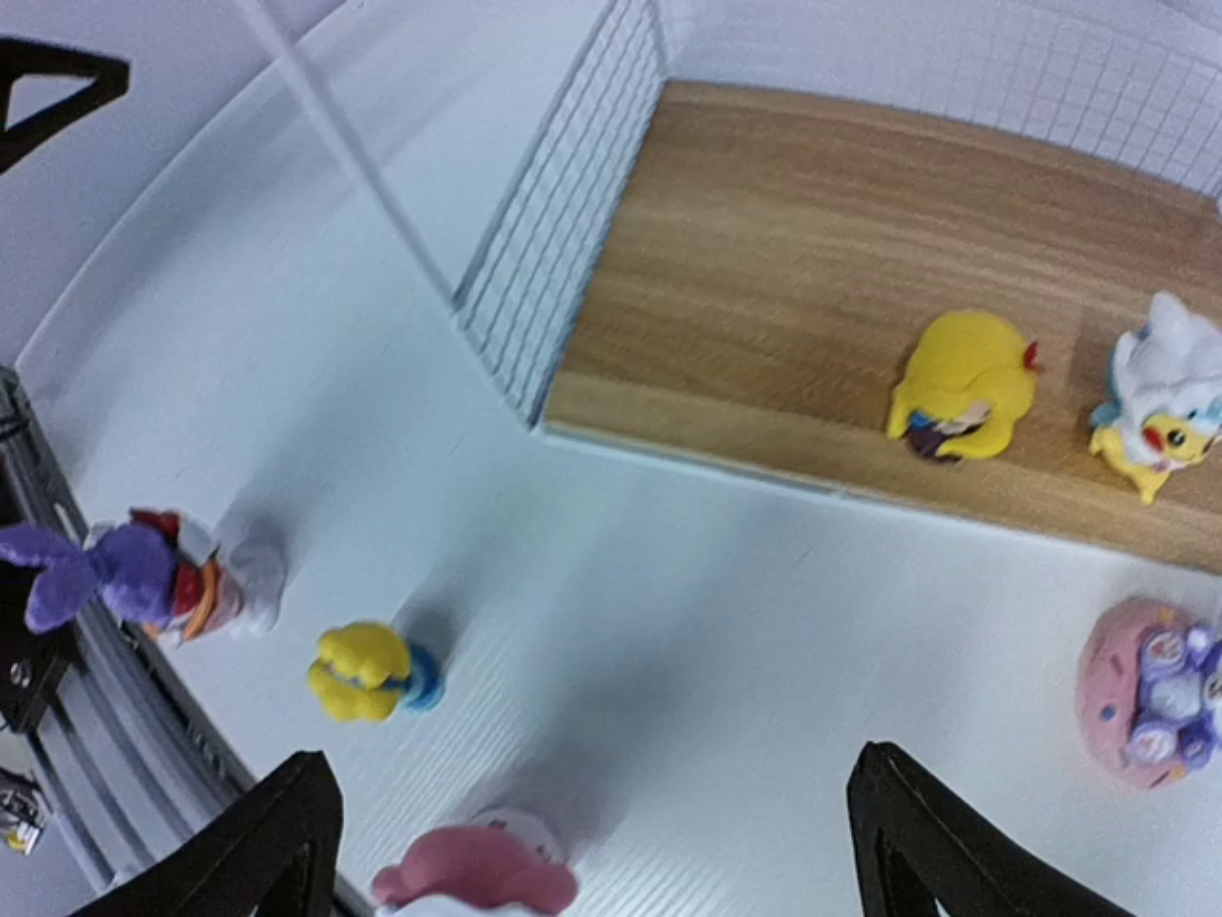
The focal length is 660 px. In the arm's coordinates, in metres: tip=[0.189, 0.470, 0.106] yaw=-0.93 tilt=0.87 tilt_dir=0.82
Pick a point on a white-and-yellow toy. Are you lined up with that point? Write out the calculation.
White-and-yellow toy: at (1159, 402)
Spot straight below the gripper: (665, 754)
Error right in the image ≈ 0.154 m
Error up in the image ≈ 0.077 m
Image right, in the arm's axes = (cos(yaw), sin(yaw)) = (cos(-0.93), sin(-0.93)) = (0.598, -0.802)
Image up, in the arm's axes = (-sin(yaw), cos(yaw)) = (0.802, 0.598)
Move = error right × image right + error up × image up = 0.154 × (0.598, -0.802) + 0.077 × (0.802, 0.598) = (0.154, -0.077) m
Target = tip + move = (0.189, 0.470) + (0.154, -0.077) = (0.343, 0.393) m
Length of the move = √(0.154² + (-0.077)²) = 0.172 m
Lined up (within 0.02 m)? 0.172 ≥ 0.02, so no
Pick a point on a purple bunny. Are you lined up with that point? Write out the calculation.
Purple bunny: at (125, 572)
Spot straight below the gripper: (665, 754)
Error right in the image ≈ -0.164 m
Error up in the image ≈ 0.048 m
Image right, in the arm's axes = (cos(yaw), sin(yaw)) = (cos(-0.93), sin(-0.93)) = (0.598, -0.802)
Image up, in the arm's axes = (-sin(yaw), cos(yaw)) = (0.802, 0.598)
Move = error right × image right + error up × image up = -0.164 × (0.598, -0.802) + 0.048 × (0.802, 0.598) = (-0.060, 0.160) m
Target = tip + move = (0.189, 0.470) + (-0.060, 0.160) = (0.129, 0.630) m
Length of the move = √((-0.060)² + 0.160²) = 0.171 m
Lined up (within 0.02 m)? 0.171 ≥ 0.02, so no
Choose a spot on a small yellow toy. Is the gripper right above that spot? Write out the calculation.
Small yellow toy: at (363, 673)
Spot straight below the gripper: (665, 754)
Error right in the image ≈ -0.079 m
Error up in the image ≈ 0.023 m
Image right, in the arm's axes = (cos(yaw), sin(yaw)) = (cos(-0.93), sin(-0.93)) = (0.598, -0.802)
Image up, in the arm's axes = (-sin(yaw), cos(yaw)) = (0.802, 0.598)
Move = error right × image right + error up × image up = -0.079 × (0.598, -0.802) + 0.023 × (0.802, 0.598) = (-0.029, 0.077) m
Target = tip + move = (0.189, 0.470) + (-0.029, 0.077) = (0.160, 0.547) m
Length of the move = √((-0.029)² + 0.077²) = 0.082 m
Lined up (within 0.02 m)? 0.082 ≥ 0.02, so no
